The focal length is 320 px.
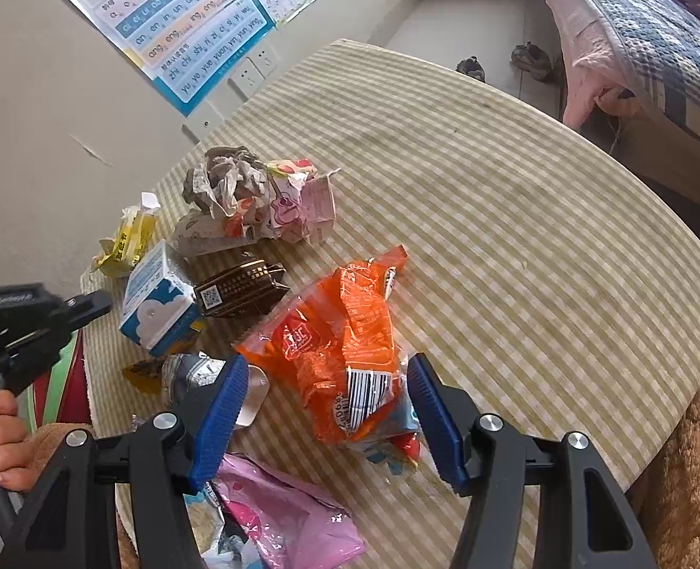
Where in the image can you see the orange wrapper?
(341, 340)

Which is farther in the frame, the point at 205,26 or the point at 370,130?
the point at 205,26

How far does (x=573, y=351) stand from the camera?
0.472 feet

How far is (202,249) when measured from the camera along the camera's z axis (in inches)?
9.61

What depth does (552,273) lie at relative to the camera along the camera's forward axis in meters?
0.16

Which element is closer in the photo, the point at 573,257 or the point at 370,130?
the point at 573,257

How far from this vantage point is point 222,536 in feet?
0.40

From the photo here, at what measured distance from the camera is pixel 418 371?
4.13 inches

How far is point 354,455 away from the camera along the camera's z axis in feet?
0.54

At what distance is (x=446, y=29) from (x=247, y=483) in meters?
1.59

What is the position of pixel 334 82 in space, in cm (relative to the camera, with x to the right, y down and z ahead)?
(-1.4, -23.1, 31.4)

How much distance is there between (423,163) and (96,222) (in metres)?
0.61

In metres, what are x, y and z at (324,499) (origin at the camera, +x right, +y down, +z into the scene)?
(-0.011, 0.111, 0.138)

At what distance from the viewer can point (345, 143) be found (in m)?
0.26

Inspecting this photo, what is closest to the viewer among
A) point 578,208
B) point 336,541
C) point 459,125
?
point 336,541

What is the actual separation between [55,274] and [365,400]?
2.149 feet

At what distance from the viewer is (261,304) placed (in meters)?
0.20

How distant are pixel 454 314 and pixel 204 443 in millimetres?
148
